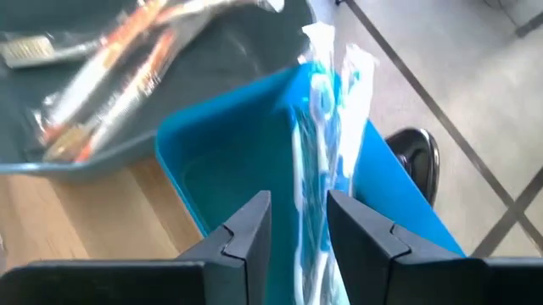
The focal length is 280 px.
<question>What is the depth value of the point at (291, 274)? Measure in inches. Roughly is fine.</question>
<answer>About 8 inches from the camera.</answer>
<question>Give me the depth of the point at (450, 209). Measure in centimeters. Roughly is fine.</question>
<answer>About 133 centimeters.</answer>
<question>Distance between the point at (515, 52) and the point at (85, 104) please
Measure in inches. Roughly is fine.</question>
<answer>Somewhere around 105 inches.</answer>
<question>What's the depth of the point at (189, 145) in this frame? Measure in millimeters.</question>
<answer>It's roughly 180 millimeters from the lens.</answer>
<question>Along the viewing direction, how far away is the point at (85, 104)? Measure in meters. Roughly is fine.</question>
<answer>It's about 0.17 meters away.</answer>
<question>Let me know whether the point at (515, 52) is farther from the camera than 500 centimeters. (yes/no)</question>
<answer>No</answer>
